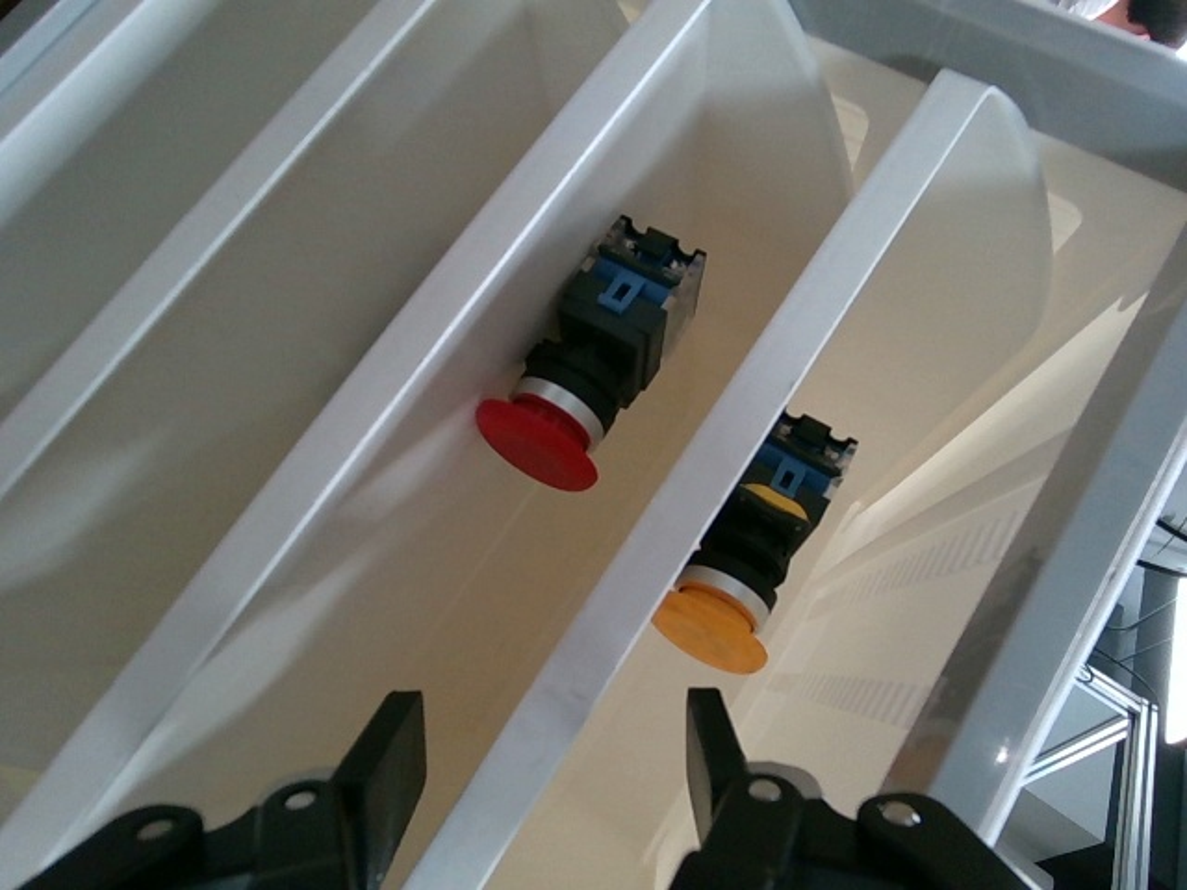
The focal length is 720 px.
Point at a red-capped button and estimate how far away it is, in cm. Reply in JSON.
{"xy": [540, 440], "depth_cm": 19.3}
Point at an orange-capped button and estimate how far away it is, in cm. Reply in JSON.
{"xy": [714, 622], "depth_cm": 20.0}
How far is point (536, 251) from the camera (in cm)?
16.6
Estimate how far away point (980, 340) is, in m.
0.231
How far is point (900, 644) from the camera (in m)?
0.190
